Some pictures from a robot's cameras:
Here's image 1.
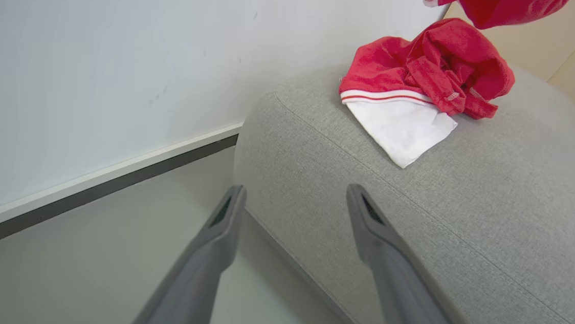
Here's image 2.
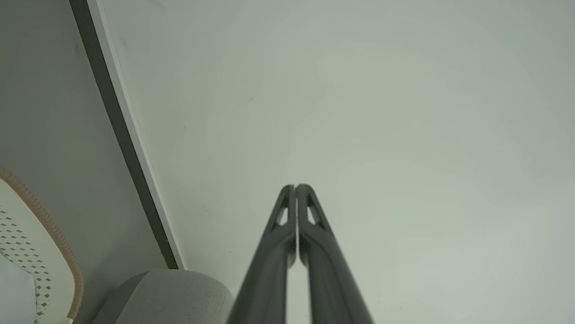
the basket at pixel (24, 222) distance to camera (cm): 34.0
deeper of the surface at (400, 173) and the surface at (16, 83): surface at (400, 173)
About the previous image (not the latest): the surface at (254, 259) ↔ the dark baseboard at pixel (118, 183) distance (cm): 34.2
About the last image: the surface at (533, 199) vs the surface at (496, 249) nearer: surface at (533, 199)
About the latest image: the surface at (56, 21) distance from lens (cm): 50.6
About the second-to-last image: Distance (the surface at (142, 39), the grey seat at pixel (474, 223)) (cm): 54.4
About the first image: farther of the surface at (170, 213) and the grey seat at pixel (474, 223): surface at (170, 213)
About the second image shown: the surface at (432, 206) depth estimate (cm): 75.2
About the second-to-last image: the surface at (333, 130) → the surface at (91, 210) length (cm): 52.3
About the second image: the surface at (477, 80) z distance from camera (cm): 57.0
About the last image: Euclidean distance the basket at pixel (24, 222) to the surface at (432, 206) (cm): 92.3
